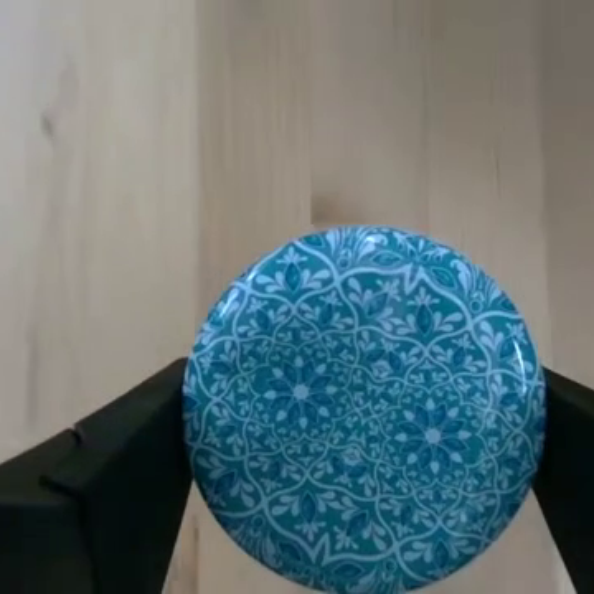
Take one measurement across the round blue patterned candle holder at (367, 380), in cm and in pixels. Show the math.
Physical size ≈ 5.9 cm
Edges: (185, 409), (543, 409)
Size in pixels = 543 - 185 = 358 px
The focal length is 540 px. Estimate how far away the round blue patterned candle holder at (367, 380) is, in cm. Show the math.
Distance from the camera = focal length · physical size / size in pixels = 540 · 5.9 / 358 = 8.9 cm
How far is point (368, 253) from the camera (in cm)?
8.7
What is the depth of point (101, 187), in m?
0.220
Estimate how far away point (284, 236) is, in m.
0.217
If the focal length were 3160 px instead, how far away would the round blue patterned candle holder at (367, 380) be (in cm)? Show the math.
Distance from the camera = focal length · physical size / size in pixels = 3160 · 5.9 / 358 = 52.1 cm
